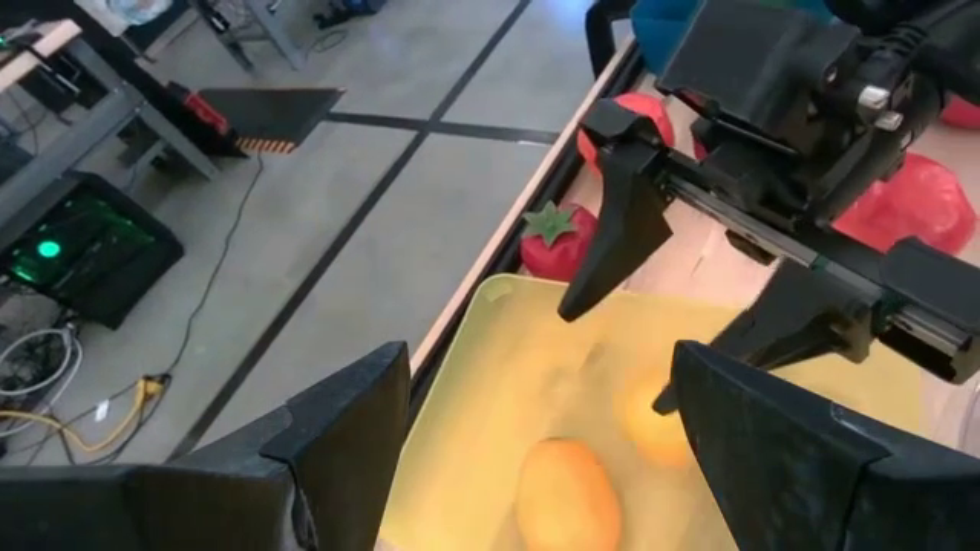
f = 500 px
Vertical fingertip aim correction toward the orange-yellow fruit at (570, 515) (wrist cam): down
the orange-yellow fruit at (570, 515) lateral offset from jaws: right: 30mm
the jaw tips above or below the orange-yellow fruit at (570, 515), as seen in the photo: above
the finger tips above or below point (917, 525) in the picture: above
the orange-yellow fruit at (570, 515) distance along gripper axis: 112mm
